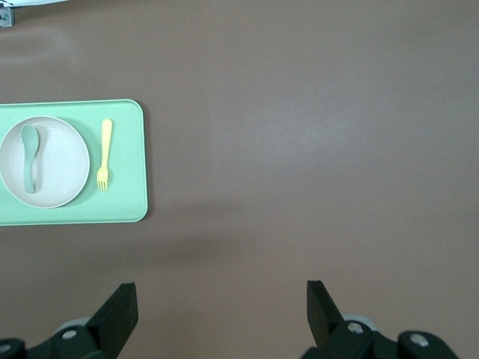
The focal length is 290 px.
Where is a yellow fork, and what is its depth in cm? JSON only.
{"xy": [102, 175], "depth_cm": 62.9}
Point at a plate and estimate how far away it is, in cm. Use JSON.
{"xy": [60, 166], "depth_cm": 63.0}
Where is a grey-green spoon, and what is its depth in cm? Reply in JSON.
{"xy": [28, 132], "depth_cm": 61.1}
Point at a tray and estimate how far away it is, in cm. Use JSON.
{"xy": [123, 203], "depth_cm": 63.4}
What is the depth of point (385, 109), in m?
0.609
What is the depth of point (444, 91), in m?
0.603
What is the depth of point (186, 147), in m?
0.627
